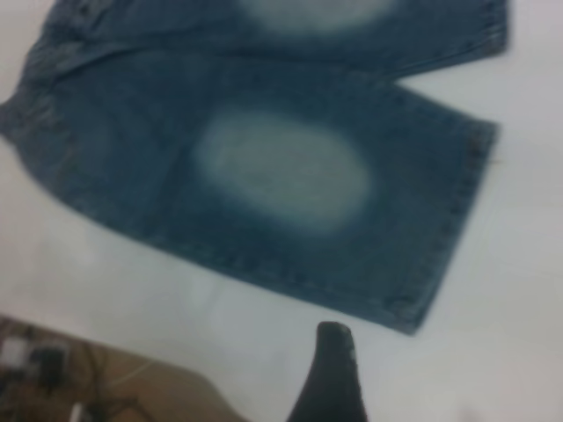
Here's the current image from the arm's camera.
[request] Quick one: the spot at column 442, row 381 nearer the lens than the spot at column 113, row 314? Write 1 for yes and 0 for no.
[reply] 1
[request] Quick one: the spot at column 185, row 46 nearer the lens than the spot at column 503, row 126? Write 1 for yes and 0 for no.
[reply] 0
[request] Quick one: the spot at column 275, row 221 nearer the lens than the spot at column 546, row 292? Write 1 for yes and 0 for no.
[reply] 0
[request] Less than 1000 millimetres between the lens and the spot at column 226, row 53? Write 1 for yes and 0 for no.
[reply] 1
